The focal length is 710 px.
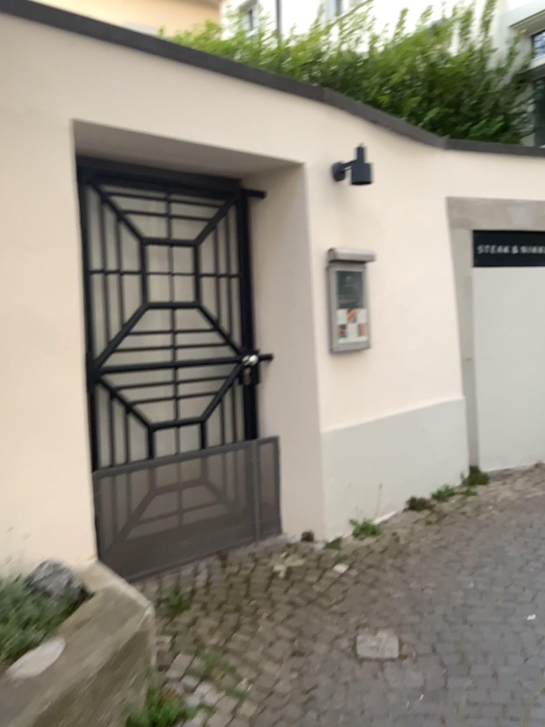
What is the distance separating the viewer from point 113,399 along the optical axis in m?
3.57

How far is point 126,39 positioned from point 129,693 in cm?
258

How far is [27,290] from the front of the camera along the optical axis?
8.94 ft

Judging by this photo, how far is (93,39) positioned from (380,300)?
2330 millimetres

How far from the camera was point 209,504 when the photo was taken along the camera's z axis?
3.85 m

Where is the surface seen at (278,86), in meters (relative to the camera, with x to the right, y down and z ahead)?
(0.03, -1.48, 3.76)

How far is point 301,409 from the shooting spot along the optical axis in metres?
4.00

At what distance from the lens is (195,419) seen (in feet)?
12.9

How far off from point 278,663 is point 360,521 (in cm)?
153

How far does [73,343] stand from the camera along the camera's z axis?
2951mm

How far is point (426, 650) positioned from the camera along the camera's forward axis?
2844mm

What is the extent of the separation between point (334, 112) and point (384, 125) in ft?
2.11

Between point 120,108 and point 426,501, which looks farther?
point 426,501

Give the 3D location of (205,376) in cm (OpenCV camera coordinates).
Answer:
(-37, 7, 400)

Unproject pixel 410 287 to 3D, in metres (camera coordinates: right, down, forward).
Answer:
(0.93, -0.52, 4.78)

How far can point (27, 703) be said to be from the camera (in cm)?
191

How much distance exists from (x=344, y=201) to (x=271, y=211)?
1.55 feet

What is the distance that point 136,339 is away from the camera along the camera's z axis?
3.67 meters

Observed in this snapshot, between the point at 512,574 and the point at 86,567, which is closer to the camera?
the point at 86,567

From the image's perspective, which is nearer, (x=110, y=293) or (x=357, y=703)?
(x=357, y=703)

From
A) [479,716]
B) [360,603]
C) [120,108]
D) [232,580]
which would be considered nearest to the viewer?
[479,716]

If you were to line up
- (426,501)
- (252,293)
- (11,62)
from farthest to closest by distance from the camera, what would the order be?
(426,501)
(252,293)
(11,62)

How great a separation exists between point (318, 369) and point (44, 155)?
1.86 m
